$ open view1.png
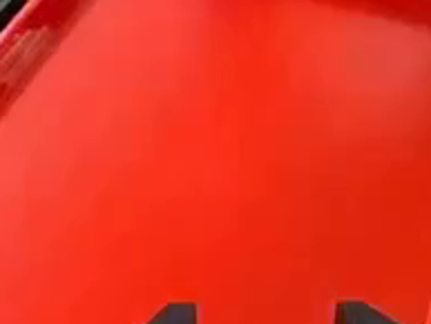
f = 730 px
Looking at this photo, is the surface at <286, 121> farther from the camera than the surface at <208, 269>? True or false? true
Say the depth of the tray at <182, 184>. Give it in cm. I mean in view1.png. 46.2
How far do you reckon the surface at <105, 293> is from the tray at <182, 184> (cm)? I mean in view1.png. 9.2
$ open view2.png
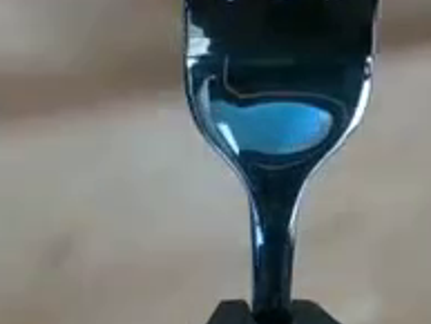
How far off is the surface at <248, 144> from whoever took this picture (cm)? 9.9
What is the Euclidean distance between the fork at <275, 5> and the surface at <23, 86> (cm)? 13.8
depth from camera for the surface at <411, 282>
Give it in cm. 26.3
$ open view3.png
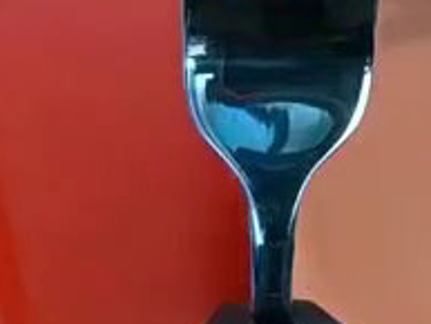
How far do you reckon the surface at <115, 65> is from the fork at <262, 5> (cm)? 19.1
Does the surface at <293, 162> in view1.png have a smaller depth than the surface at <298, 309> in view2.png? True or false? false
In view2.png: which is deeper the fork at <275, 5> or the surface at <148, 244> surface at <148, 244>
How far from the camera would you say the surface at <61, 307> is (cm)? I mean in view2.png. 21.7
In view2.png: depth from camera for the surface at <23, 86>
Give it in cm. 22.0
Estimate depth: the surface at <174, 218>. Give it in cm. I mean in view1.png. 44.3
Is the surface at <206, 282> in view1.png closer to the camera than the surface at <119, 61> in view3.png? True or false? false
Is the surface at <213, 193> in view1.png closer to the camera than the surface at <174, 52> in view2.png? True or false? false
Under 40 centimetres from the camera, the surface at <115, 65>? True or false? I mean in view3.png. true
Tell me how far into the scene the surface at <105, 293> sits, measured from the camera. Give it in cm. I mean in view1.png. 40.6
